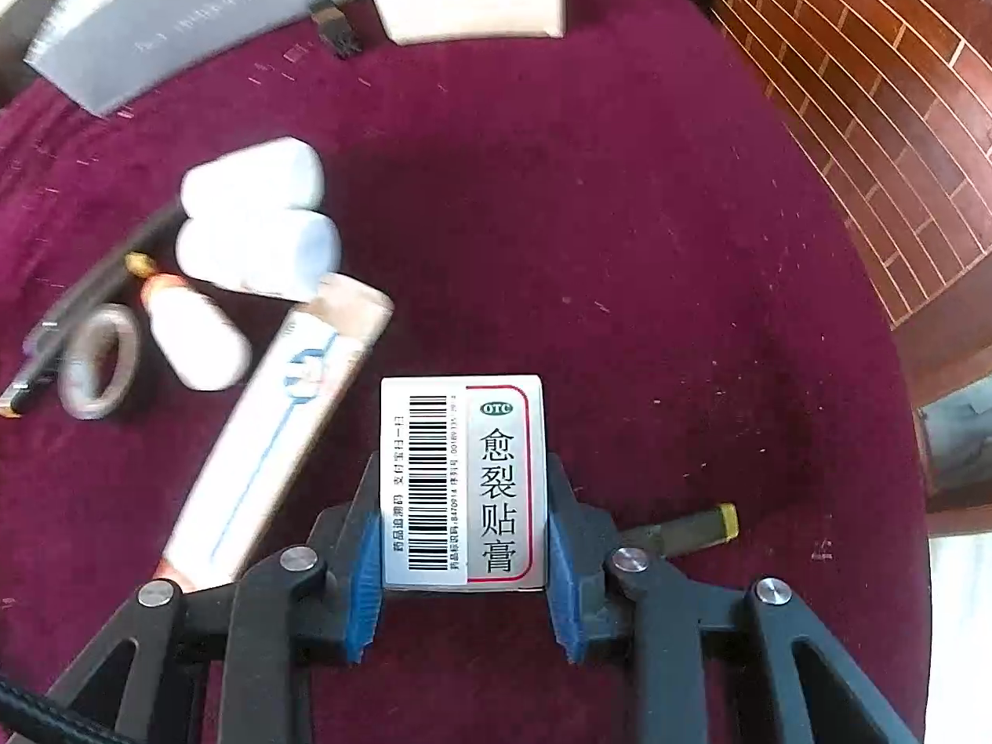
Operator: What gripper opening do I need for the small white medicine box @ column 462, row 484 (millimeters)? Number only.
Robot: 34
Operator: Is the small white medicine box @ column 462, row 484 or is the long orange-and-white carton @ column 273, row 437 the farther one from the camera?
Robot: long orange-and-white carton
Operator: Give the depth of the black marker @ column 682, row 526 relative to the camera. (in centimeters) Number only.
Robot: 12.9
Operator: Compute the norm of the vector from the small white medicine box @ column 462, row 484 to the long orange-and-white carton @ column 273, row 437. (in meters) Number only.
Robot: 0.087
